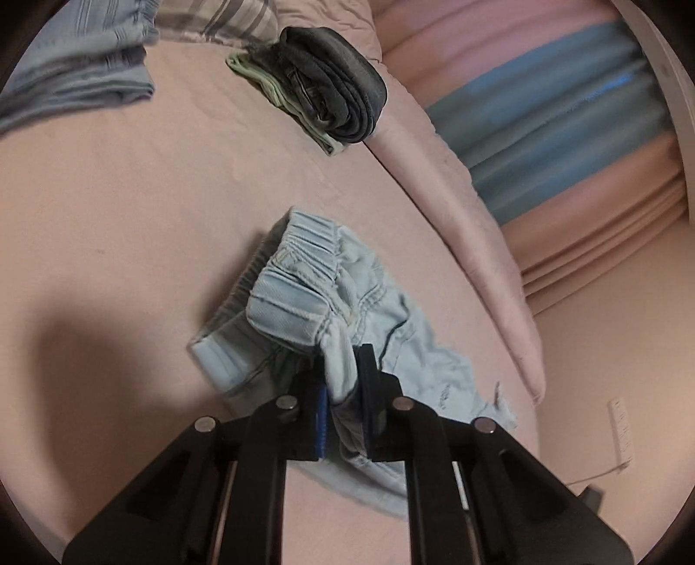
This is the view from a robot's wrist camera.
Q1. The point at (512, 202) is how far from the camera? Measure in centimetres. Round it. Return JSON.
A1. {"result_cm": 122}

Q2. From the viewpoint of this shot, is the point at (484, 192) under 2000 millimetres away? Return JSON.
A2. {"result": true}

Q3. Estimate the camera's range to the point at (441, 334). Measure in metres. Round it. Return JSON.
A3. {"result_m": 0.37}

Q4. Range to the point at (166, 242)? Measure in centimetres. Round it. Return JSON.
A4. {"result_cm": 13}

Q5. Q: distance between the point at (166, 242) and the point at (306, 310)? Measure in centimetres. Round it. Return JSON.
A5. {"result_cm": 10}

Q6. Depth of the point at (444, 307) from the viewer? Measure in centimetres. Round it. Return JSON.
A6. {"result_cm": 43}

